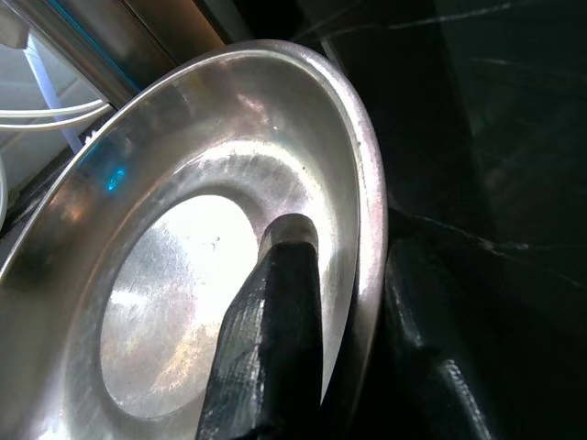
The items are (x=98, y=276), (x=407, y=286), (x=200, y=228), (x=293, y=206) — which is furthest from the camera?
(x=98, y=276)

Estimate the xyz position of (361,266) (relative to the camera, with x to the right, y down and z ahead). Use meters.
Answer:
(0.014, 0.011, 0.073)

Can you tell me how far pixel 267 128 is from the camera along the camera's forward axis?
0.507ft

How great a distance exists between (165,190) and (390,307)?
0.510 feet

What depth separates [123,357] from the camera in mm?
152

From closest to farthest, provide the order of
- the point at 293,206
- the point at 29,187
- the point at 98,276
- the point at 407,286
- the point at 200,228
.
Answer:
the point at 407,286, the point at 293,206, the point at 200,228, the point at 98,276, the point at 29,187

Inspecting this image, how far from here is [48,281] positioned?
0.188m

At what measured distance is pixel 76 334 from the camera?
17.7cm

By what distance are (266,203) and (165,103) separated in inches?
3.23

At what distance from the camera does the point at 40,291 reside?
0.185 metres

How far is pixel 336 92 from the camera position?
0.102 meters

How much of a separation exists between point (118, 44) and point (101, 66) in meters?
0.016

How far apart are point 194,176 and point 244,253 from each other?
0.060 metres

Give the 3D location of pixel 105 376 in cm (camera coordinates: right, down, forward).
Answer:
(-7.8, 6.9, 15.3)

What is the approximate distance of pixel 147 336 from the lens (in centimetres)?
15.0

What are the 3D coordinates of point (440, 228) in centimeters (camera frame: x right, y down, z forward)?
(4.4, 0.5, 10.9)

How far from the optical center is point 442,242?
10.6cm

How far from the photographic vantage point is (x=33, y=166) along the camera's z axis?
41.8 centimetres

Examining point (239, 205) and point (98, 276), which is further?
point (98, 276)

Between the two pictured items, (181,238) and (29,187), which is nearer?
(181,238)

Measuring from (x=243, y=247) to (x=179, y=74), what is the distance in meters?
0.089

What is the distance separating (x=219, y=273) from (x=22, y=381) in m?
0.107

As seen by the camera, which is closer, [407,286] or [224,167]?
[407,286]
